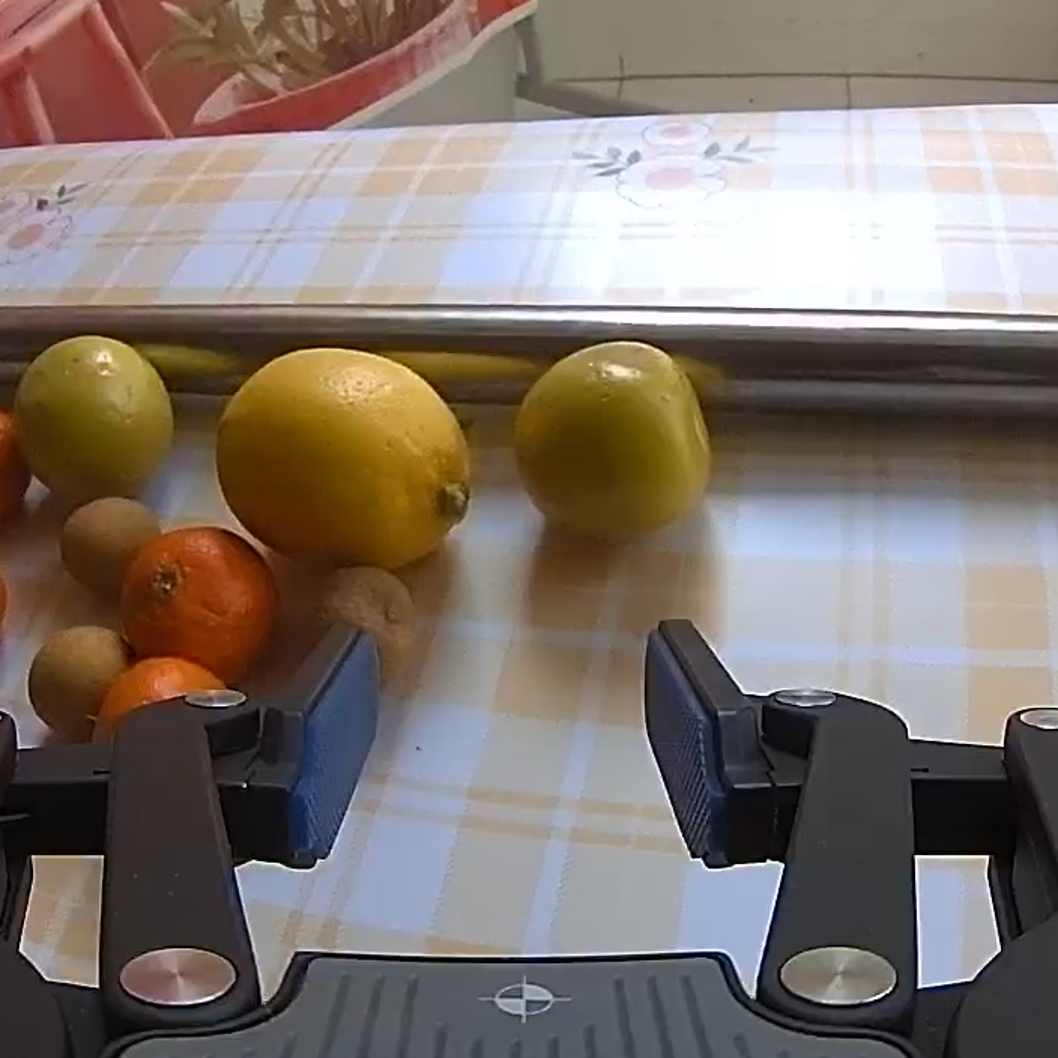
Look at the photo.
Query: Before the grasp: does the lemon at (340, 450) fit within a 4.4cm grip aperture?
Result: no
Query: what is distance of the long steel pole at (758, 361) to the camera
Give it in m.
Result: 0.281
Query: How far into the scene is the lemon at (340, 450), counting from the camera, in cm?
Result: 25.0
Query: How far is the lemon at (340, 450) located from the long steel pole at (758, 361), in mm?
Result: 108
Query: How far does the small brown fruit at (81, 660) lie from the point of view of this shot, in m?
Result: 0.245
